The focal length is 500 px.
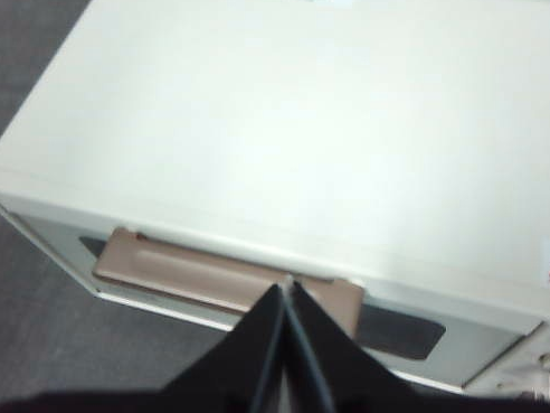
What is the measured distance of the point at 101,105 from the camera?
28.6 centimetres

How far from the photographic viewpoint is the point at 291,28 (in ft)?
0.996

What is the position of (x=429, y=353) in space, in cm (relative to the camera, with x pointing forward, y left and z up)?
(31.3, -9.6, -9.1)

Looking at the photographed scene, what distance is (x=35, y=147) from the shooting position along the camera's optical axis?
277mm

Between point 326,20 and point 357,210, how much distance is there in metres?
0.131

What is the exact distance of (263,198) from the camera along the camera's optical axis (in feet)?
0.823

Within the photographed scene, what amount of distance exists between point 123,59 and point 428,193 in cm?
19.2

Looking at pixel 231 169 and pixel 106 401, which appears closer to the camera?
pixel 106 401

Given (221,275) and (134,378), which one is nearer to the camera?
(221,275)

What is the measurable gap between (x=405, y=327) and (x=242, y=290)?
0.330ft

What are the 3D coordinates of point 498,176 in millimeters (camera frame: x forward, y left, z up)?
(245, -110, 15)

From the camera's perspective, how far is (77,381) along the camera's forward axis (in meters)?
0.415

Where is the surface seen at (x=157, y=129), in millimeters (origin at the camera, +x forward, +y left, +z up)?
(276, 64, 42)

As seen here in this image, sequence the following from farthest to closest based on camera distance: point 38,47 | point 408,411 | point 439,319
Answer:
point 38,47 → point 439,319 → point 408,411

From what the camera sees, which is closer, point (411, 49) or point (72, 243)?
point (411, 49)

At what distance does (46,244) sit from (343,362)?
29.1cm

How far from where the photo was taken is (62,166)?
0.885 feet

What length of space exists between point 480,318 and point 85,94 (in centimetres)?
24.1

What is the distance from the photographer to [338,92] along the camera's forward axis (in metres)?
0.278

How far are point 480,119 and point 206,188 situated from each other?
14.7 centimetres

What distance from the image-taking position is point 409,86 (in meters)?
0.276

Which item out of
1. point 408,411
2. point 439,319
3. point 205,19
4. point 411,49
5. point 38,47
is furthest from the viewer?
point 38,47

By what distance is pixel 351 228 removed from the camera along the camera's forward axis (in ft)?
0.784
